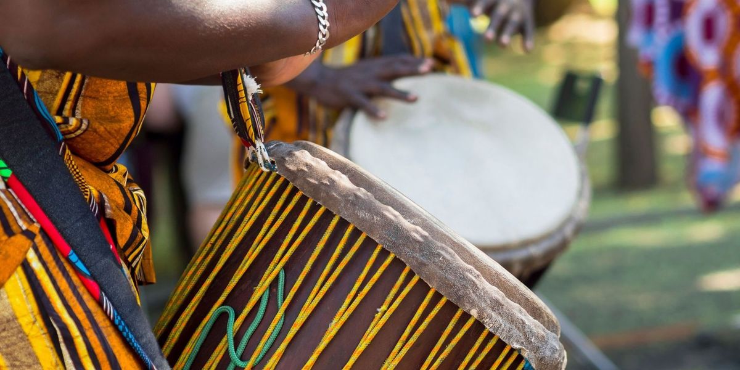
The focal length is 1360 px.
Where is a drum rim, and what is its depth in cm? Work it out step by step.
Location: (499, 248)
Edges: (340, 115), (575, 233)
Apparent span = √((575 - 340)² + (233 - 115)²) = 263 px
True span ≈ 32.9 cm
Depth = focal length · true span / apparent span = 1360 · 32.9 / 263 = 170.1 cm
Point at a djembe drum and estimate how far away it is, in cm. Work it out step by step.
Location: (478, 166)
Edges: (345, 112), (580, 226)
Apparent span = √((580 - 345)² + (226 - 112)²) = 261 px
True span ≈ 33.1 cm
Depth = focal length · true span / apparent span = 1360 · 33.1 / 261 = 172.5 cm
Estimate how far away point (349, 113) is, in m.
1.76
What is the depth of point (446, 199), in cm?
166.7
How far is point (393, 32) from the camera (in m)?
1.87
